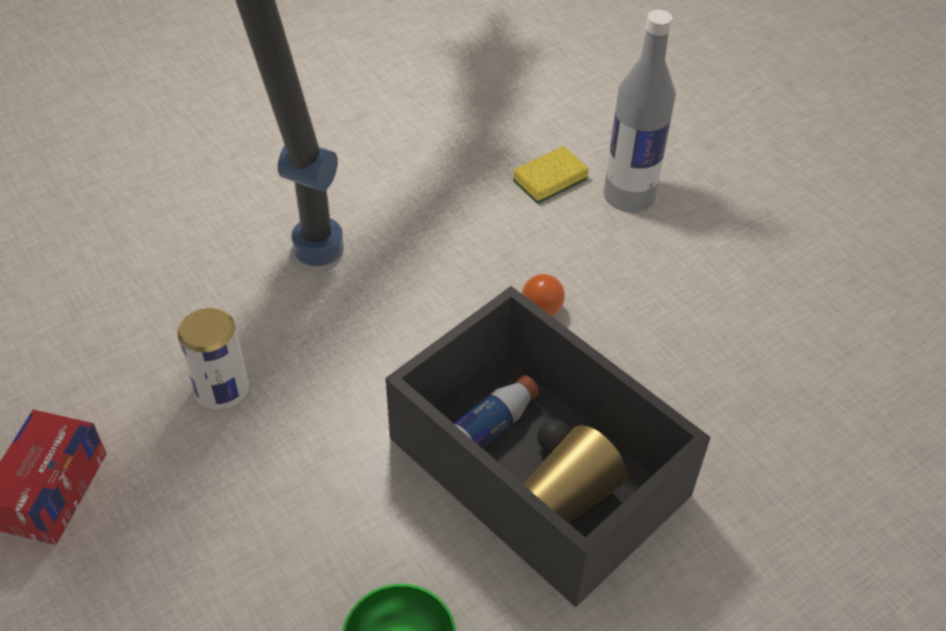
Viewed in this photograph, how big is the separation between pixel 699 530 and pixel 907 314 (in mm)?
456

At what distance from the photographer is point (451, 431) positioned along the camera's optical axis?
1.179 meters

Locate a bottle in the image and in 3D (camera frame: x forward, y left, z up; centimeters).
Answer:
(498,411), at (128.9, -2.9, -11.2)

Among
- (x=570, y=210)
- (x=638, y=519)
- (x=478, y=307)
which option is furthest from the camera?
(x=570, y=210)

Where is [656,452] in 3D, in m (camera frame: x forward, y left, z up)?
(1.253, -0.209, -0.155)

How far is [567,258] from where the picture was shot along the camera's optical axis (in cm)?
151.1

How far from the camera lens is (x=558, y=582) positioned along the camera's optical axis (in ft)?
3.861

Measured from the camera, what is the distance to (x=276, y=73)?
1.220 meters

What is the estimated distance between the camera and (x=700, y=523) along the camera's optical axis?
124.9cm

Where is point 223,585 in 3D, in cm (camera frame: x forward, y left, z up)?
(119.0, 27.0, -29.1)

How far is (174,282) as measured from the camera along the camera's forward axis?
1.470m

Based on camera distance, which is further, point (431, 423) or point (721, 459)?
point (721, 459)

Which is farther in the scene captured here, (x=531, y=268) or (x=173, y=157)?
(x=173, y=157)

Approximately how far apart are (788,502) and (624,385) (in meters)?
0.242

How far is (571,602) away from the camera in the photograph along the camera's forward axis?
3.877 ft

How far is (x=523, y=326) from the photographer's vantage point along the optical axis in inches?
52.03

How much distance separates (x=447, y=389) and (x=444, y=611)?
284 mm

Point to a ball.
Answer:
(552, 435)

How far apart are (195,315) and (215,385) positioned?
0.085 metres
